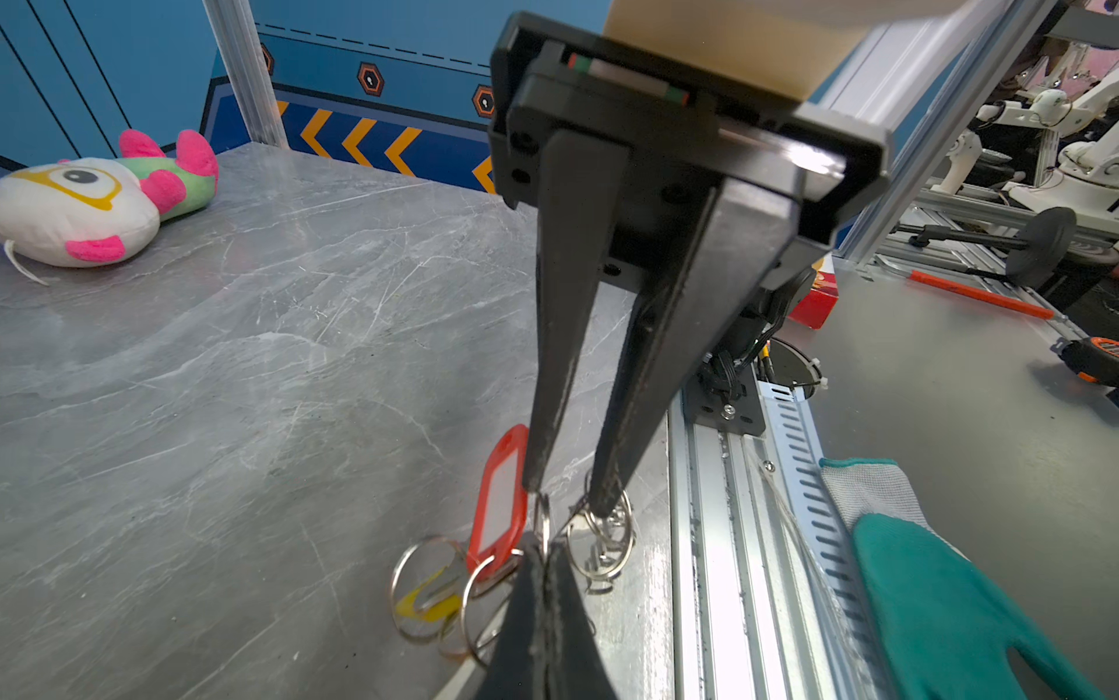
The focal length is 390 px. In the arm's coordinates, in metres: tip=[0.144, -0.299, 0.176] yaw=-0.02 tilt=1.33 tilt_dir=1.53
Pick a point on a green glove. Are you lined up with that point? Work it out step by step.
Green glove: at (950, 623)
Where the gripper would land if lowered vertically: below the picture
Error right in the picture: about 0.267 m
Error up in the picture: about 0.037 m
Picture right, in the arm's axes = (cos(yaw), sin(yaw)) = (cos(-0.02), sin(-0.02)) = (1.000, -0.020)
Picture up, in the arm's axes = (-sin(yaw), cos(yaw)) = (0.020, 1.000)
Move = error right * picture right + error up * picture up = 0.267 * (1.000, -0.020) + 0.037 * (0.020, 1.000) = (0.268, 0.032) m
Target = tip + move = (0.144, -0.299) + (0.268, 0.032) = (0.412, -0.267) m
Length of the move = sqrt(0.268^2 + 0.032^2) = 0.270 m
Lined up (within 0.02 m)? 0.270 >= 0.02, so no
